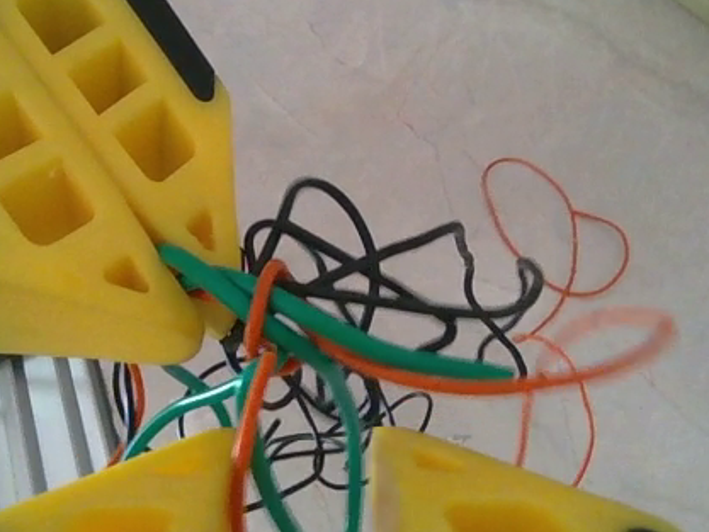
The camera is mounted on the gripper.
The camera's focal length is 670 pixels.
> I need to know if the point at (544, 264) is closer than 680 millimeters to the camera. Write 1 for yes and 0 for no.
1
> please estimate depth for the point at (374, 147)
about 401 millimeters
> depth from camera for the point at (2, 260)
about 84 millimeters
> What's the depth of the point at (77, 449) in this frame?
about 369 millimeters
